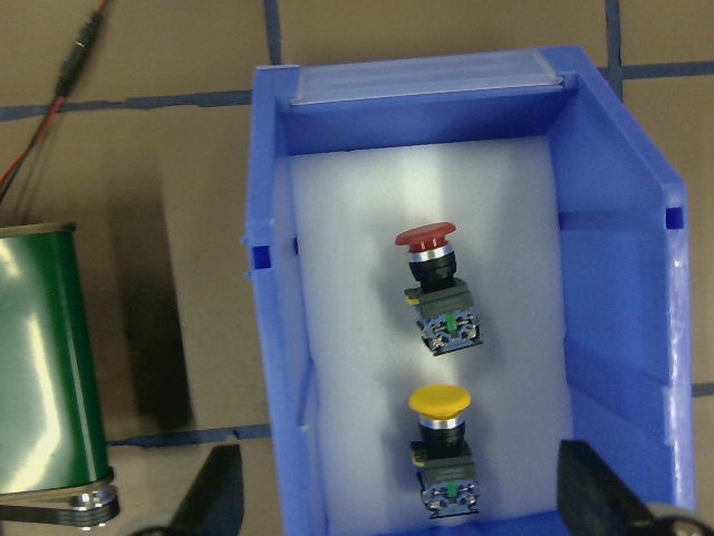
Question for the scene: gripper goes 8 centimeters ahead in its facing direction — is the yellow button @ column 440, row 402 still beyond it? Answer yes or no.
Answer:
yes
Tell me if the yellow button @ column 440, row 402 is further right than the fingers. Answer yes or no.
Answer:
yes
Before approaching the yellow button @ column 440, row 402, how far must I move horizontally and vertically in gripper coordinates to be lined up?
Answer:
3.9 centimeters to the right; 4.6 centimeters down
